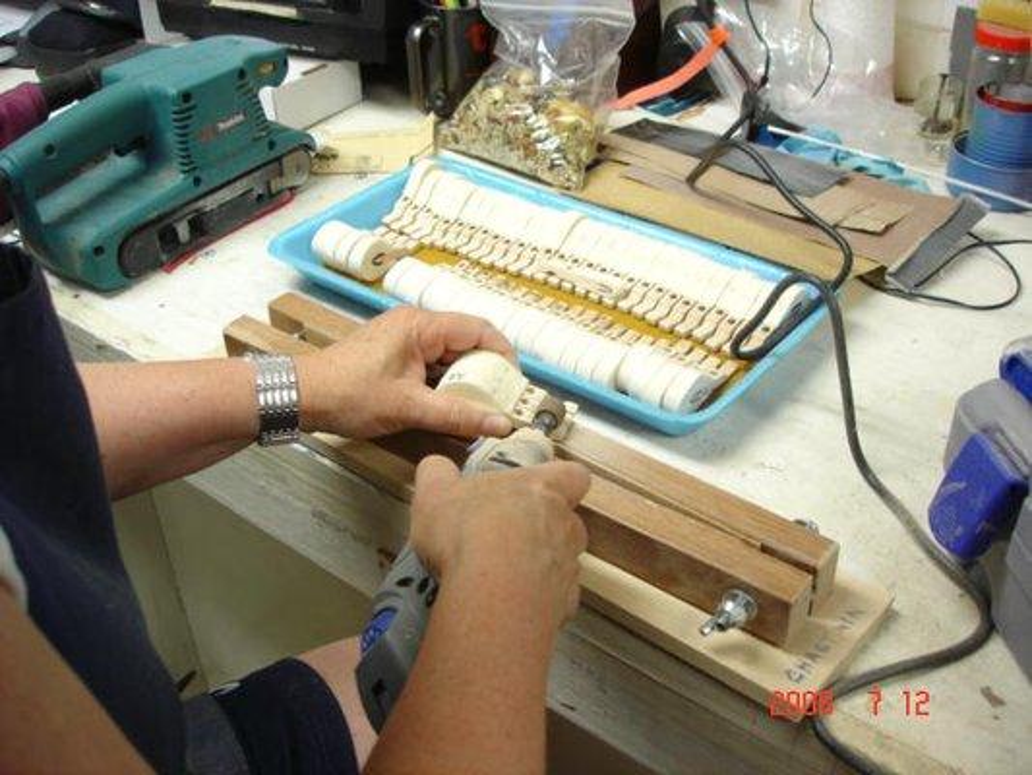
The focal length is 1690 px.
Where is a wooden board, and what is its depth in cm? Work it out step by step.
Pixel: (626, 588)
Edge pixels: (225, 332), (841, 669)
Apparent size = √((841 - 225)² + (669 - 332)²) = 702 px
Real size ≈ 44.0 cm
Distance = focal length × real size / apparent size = 1690 × 44.0 / 702 = 105.9 cm
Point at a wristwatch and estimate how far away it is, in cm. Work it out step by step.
Pixel: (275, 398)
Edge pixels: (272, 355), (281, 442)
Apparent size = √((281 - 272)² + (442 - 355)²) = 87 px
Real size ≈ 6.2 cm
Distance = focal length × real size / apparent size = 1690 × 6.2 / 87 = 120.4 cm
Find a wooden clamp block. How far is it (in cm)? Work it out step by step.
Pixel: (649, 539)
Edge pixels: (231, 324), (852, 650)
Apparent size = √((852 - 231)² + (650 - 324)²) = 701 px
Real size ≈ 44.5 cm
Distance = focal length × real size / apparent size = 1690 × 44.5 / 701 = 107.3 cm
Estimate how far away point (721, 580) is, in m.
1.05
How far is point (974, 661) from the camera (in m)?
1.04
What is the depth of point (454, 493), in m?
1.05
